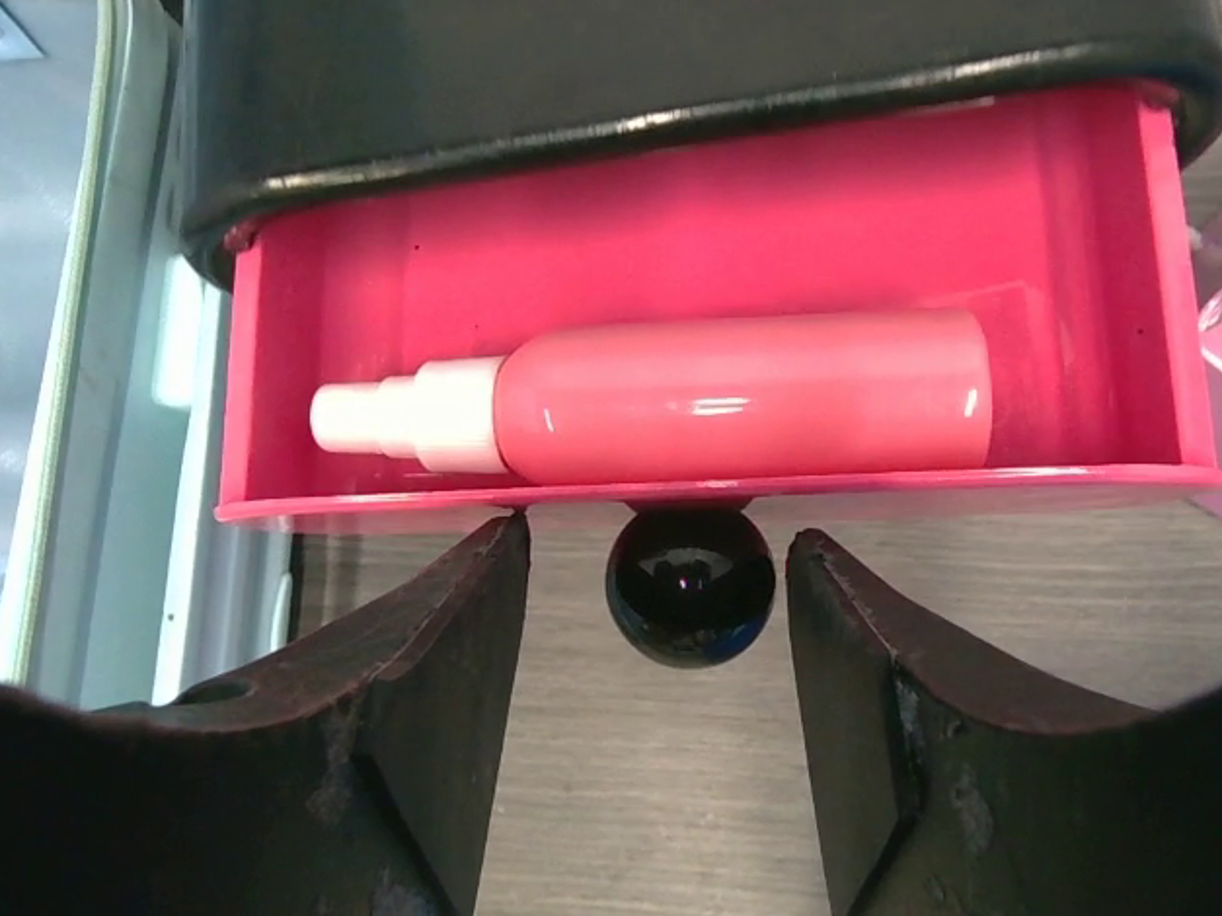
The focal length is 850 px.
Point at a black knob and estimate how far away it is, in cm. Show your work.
Location: (690, 564)
Edge pixels: (607, 588), (774, 588)
Apparent span = 774 − 607 = 167 px
Real span ≈ 2.9 cm
Distance = focal length × real span / apparent span = 850 × 2.9 / 167 = 14.8 cm
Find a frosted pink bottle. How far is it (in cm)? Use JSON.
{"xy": [811, 394], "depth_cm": 13.5}
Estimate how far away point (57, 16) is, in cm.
27.4
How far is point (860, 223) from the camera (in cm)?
17.3
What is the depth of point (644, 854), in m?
0.286
